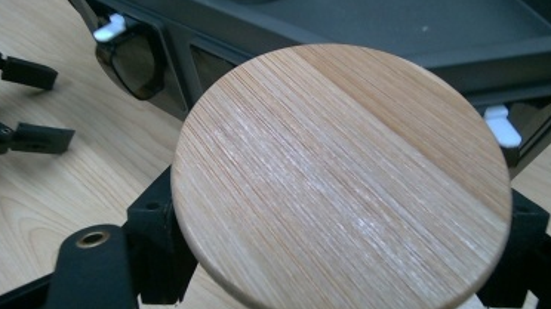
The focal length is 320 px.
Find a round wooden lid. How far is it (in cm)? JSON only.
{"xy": [341, 182], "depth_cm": 6.8}
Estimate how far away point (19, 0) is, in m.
0.425
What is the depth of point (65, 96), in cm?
31.4
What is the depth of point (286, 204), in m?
0.066
